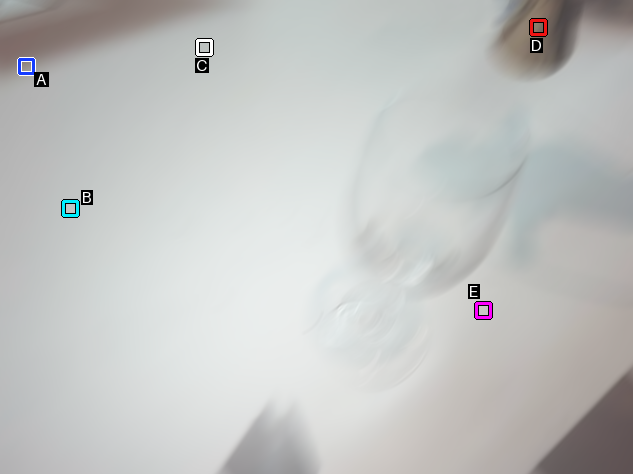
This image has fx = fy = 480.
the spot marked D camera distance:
31.4 cm
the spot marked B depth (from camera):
42.1 cm
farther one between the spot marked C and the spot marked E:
the spot marked C
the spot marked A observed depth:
53.0 cm
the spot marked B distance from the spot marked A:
22.0 cm
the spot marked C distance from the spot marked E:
42.8 cm
